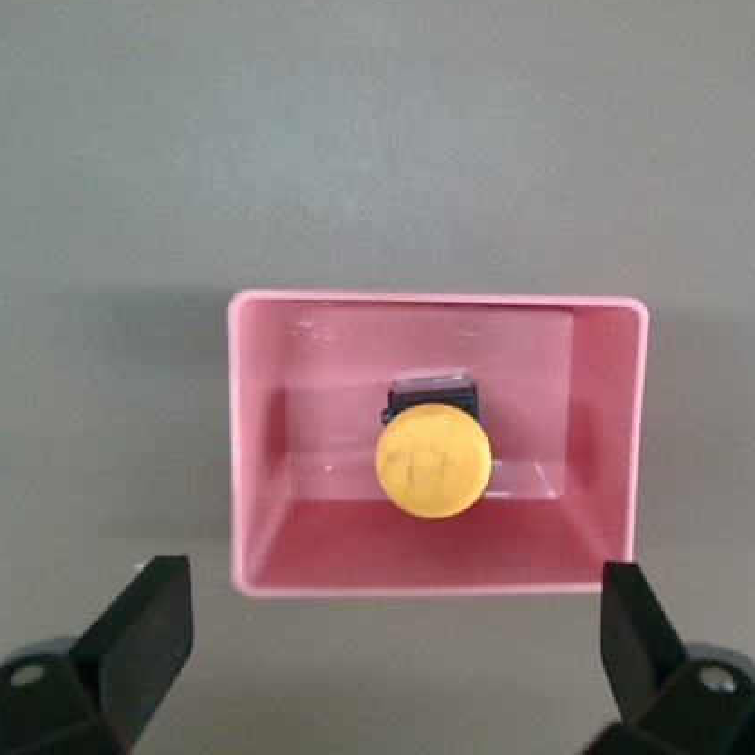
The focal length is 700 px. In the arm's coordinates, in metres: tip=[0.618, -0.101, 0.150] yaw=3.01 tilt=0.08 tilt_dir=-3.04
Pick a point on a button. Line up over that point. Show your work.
Button: pixel (432, 461)
Spot straight below the gripper: (397, 483)
Offset right in the picture ≈ 0.011 m
Offset up in the picture ≈ 0.008 m
Picture right, in the arm's axes = (cos(yaw), sin(yaw)) = (cos(3.01), sin(3.01)) = (-0.991, 0.131)
Picture up, in the arm's axes = (-sin(yaw), cos(yaw)) = (-0.131, -0.991)
Move = offset right × picture right + offset up × picture up = 0.011 × (-0.991, 0.131) + 0.008 × (-0.131, -0.991) = (-0.012, -0.006) m
Goal = tip + move = (0.618, -0.101) + (-0.012, -0.006) = (0.606, -0.107) m
Length of the move = √((-0.012)² + (-0.006)²) = 0.013 m
Already lined up (within 0.02 m)? 0.013 < 0.02, so yes
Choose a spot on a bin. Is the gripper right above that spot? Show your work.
Bin: pixel (436, 573)
Spot straight below the gripper: (397, 483)
Offset right in the picture ≈ 0.014 m
Offset up in the picture ≈ -0.044 m
Picture right, in the arm's axes = (cos(yaw), sin(yaw)) = (cos(3.01), sin(3.01)) = (-0.991, 0.131)
Picture up, in the arm's axes = (-sin(yaw), cos(yaw)) = (-0.131, -0.991)
Move = offset right × picture right + offset up × picture up = 0.014 × (-0.991, 0.131) + (-0.044) × (-0.131, -0.991) = (-0.008, 0.045) m
Goal = tip + move = (0.618, -0.101) + (-0.008, 0.045) = (0.610, -0.056) m
Length of the move = √((-0.008)² + 0.045²) = 0.046 m
Lined up (within 0.02 m)? 0.046 ≥ 0.02, so no
